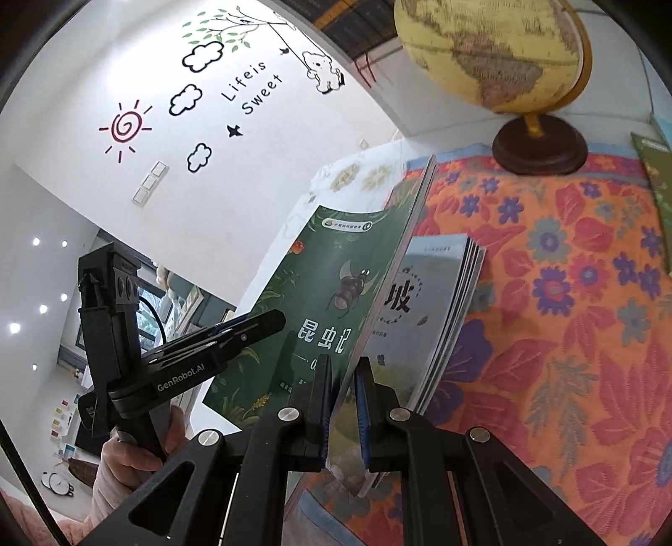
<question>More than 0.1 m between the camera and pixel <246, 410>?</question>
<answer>Yes</answer>
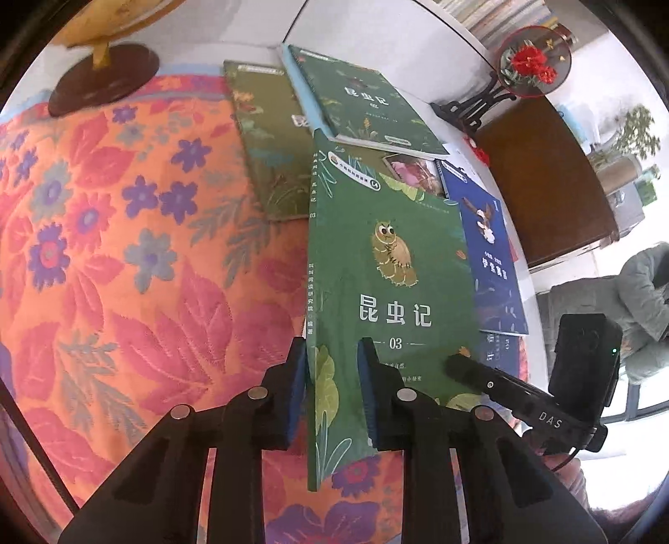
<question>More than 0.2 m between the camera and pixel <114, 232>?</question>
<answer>No</answer>
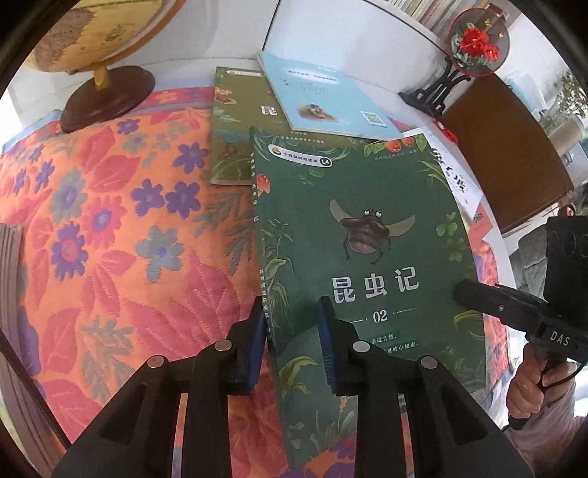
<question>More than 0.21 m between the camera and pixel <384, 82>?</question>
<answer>Yes</answer>
